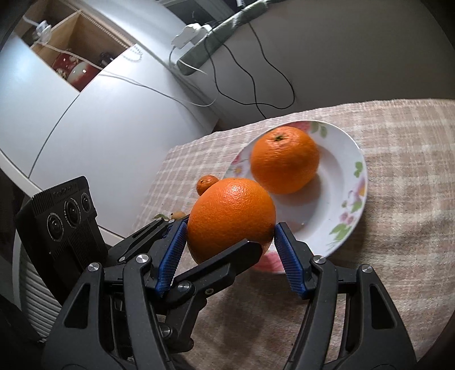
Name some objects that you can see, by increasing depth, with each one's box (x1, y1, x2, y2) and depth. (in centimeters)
1. white floral plate: [224, 120, 367, 274], 15.0 cm
2. white power strip: [171, 23, 212, 49], 42.5 cm
3. white cabinet: [30, 46, 217, 237], 47.0 cm

